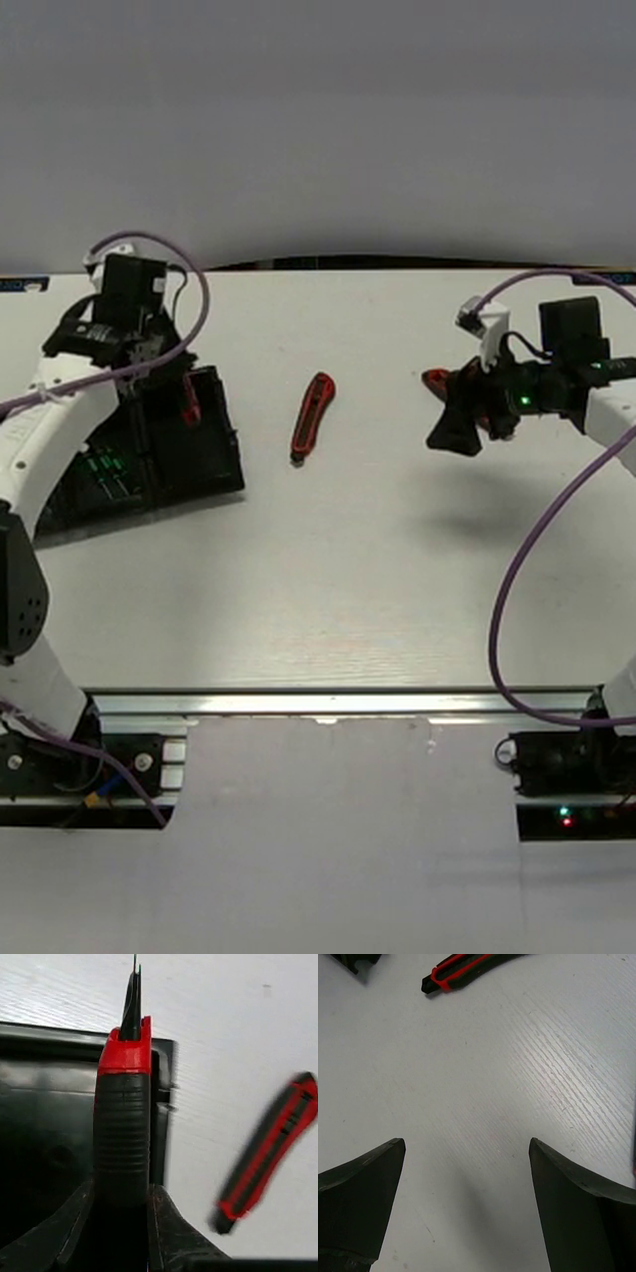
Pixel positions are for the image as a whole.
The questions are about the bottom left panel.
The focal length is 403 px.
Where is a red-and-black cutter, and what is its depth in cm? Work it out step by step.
Position in the image: (123, 1125)
Opposite edges: (95, 1178), (147, 1179)
Apparent size = √((147 - 95)² + (1179 - 1178)²) = 52 px
Real size ≈ 1.6 cm
Depth = focal length · real size / apparent size = 403 · 1.6 / 52 = 12.4 cm
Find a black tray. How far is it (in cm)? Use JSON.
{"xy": [23, 1063], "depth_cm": 29.2}
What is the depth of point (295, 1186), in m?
0.378
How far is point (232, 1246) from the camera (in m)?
0.368
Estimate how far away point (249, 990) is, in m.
0.337
